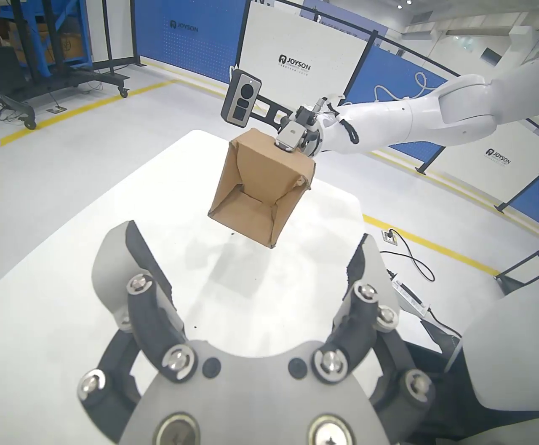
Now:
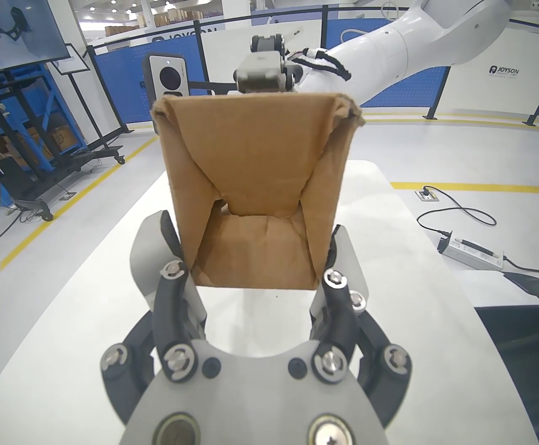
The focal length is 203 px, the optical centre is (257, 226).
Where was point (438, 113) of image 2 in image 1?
[429, 170]
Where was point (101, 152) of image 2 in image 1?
[106, 76]
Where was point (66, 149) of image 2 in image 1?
[70, 59]
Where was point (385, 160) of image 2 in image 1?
[369, 194]
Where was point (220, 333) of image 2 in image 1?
[208, 293]
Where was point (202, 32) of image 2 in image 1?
[253, 0]
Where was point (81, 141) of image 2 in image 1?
[88, 56]
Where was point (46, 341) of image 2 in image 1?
[53, 258]
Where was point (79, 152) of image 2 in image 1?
[83, 67]
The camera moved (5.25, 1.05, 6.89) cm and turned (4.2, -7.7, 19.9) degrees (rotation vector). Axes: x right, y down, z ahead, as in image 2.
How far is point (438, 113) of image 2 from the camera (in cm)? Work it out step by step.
Match in image 1: (429, 170)
Lens distortion: too large to triangulate
Depth by eye ≈ 250.3 cm
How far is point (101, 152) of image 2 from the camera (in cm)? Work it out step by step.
Match in image 1: (106, 76)
Lens distortion: too large to triangulate
Depth by eye ≈ 209.1 cm
